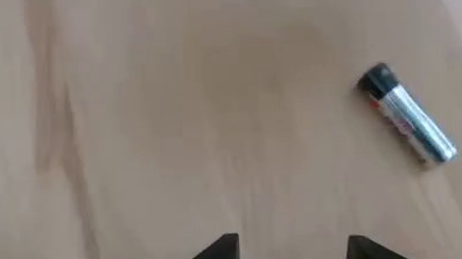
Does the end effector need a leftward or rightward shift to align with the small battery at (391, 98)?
Right.
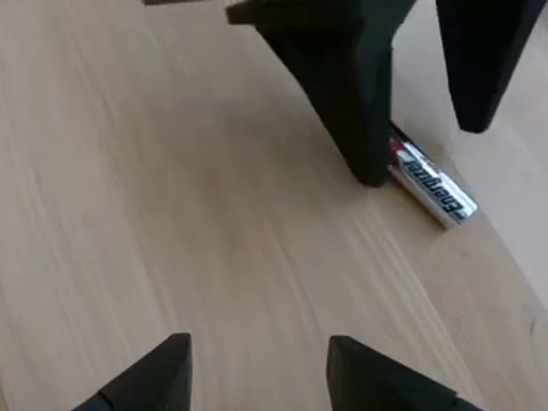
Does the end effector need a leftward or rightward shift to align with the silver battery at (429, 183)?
Right.
